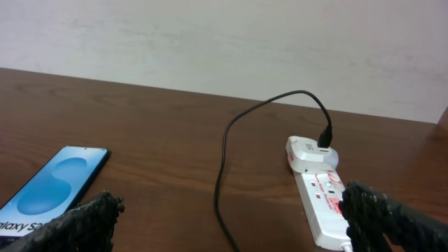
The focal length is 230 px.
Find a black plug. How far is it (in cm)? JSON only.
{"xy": [325, 137], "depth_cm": 34.1}
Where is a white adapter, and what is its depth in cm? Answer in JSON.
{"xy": [313, 160], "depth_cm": 33.3}
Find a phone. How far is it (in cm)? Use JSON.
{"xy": [52, 192], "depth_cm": 28.6}
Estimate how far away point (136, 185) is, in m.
0.321
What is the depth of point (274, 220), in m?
0.294
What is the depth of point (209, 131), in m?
0.468
